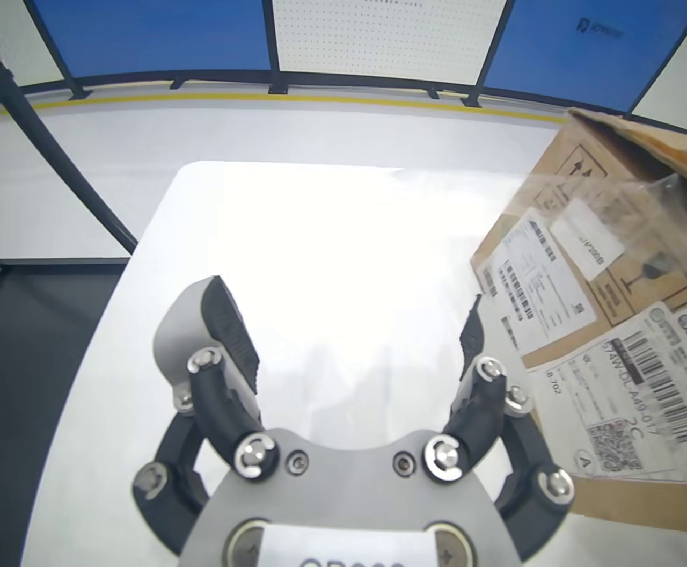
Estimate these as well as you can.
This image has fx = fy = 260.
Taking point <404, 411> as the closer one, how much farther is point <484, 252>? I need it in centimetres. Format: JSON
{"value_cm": 4.4}

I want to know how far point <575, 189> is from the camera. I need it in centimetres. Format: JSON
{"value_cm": 15.4}

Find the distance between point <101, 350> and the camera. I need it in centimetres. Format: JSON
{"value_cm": 21.4}

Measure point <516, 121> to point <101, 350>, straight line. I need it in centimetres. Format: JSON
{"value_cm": 261.7}

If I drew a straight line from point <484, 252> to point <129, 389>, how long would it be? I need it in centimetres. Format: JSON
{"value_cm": 33.9}

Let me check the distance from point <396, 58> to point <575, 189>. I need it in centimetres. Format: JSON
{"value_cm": 218.1}

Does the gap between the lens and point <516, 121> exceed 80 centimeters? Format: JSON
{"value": true}

